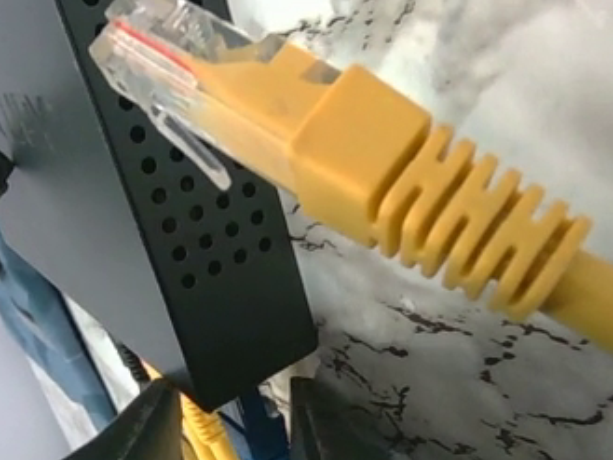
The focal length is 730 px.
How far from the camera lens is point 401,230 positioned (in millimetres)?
57

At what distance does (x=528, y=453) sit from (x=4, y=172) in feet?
0.446

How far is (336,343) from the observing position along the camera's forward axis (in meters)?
0.129

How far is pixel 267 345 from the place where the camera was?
128 mm

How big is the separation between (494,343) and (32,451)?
0.750 meters

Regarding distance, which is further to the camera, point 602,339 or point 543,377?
point 543,377

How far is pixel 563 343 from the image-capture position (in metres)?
0.083

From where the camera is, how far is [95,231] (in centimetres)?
13.4

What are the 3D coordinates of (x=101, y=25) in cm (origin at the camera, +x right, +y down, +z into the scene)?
(-2.9, -2.9, 10.4)

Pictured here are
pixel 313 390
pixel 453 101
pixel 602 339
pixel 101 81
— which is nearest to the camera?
pixel 602 339

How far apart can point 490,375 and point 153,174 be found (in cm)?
5.7

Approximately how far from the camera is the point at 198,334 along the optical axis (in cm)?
12.0

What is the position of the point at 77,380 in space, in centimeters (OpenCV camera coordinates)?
(-11.8, 7.8, 36.5)

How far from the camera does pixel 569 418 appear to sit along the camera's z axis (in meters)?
0.087

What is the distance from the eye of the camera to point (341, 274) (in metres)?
0.118

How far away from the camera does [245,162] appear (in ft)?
0.210

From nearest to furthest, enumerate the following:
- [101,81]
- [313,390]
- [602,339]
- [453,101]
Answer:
[602,339], [453,101], [101,81], [313,390]

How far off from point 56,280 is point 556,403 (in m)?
0.140

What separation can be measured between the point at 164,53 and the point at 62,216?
9.9cm

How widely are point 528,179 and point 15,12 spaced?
8.6 centimetres

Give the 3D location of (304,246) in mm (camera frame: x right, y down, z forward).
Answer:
(0, 3, 125)

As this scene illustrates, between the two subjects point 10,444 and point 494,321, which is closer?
point 494,321

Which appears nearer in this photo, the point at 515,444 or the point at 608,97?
the point at 608,97
